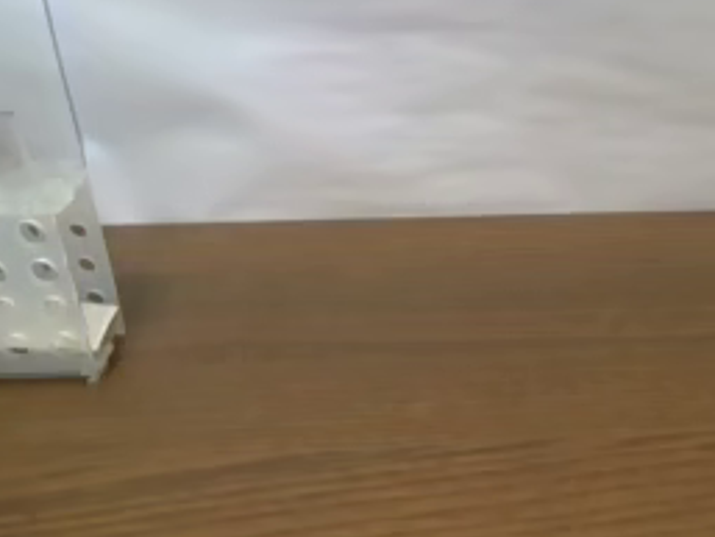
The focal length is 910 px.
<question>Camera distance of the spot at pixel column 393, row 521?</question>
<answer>Somewhere near 36.7 cm.</answer>
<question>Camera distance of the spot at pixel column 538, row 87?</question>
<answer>Somewhere near 59.7 cm.</answer>
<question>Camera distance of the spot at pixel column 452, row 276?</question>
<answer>Somewhere near 55.8 cm.</answer>
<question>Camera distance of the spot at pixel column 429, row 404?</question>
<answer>Somewhere near 43.9 cm.</answer>
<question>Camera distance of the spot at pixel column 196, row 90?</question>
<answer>Somewhere near 61.2 cm.</answer>
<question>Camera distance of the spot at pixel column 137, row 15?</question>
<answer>Somewhere near 59.5 cm.</answer>
